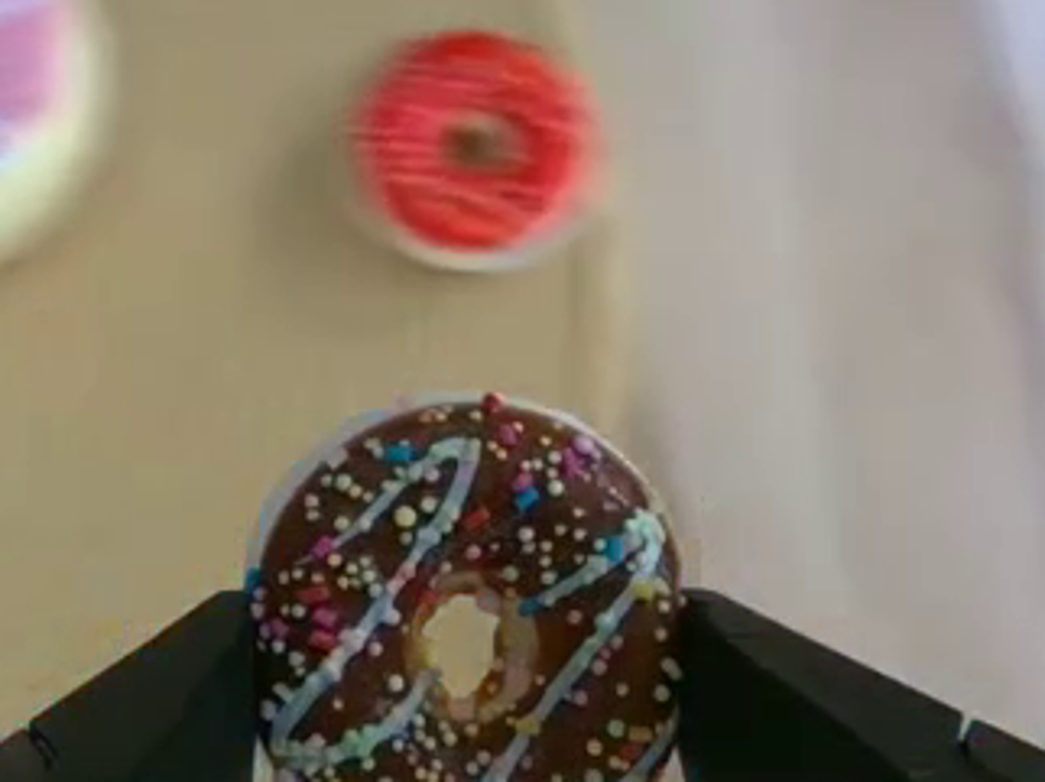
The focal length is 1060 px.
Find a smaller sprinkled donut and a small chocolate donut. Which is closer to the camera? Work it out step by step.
Smaller sprinkled donut: at (472, 128), depth: about 20.8 cm
Small chocolate donut: at (465, 494), depth: about 9.8 cm
Compare the depths: 9.8 < 20.8
Closer to the camera: small chocolate donut
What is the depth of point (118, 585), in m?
0.206
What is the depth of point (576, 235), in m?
0.223
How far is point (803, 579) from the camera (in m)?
0.221
